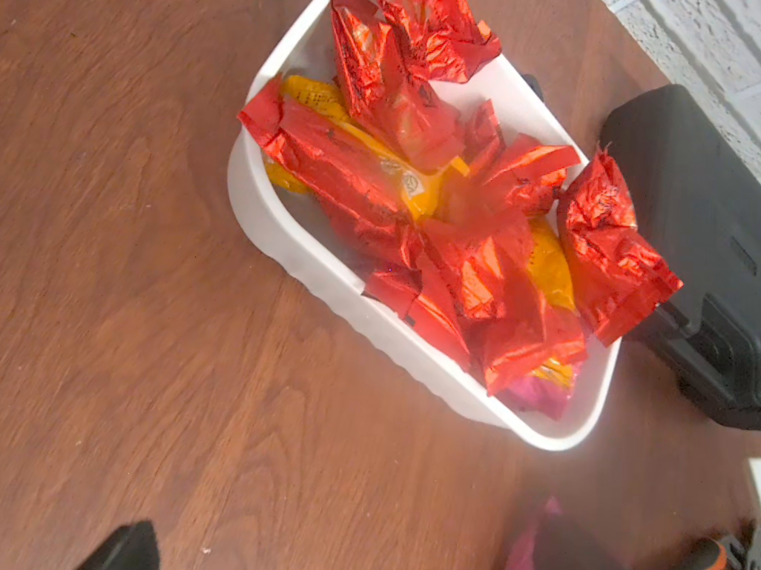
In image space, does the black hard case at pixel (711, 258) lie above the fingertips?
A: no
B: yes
B
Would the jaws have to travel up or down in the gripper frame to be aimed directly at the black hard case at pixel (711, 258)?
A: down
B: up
A
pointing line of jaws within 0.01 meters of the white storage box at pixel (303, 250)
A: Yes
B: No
B
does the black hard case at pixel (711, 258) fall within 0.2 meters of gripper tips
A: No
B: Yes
A
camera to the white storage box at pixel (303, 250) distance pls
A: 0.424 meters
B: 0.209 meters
B
